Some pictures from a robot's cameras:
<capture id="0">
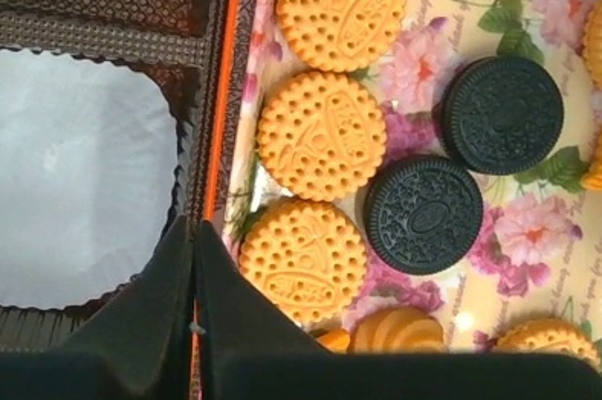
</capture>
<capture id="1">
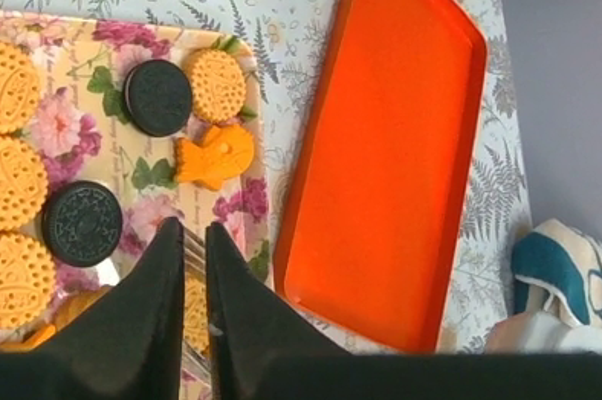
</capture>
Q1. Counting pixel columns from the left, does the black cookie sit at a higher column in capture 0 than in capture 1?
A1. Yes

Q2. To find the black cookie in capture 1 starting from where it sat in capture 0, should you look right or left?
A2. Left

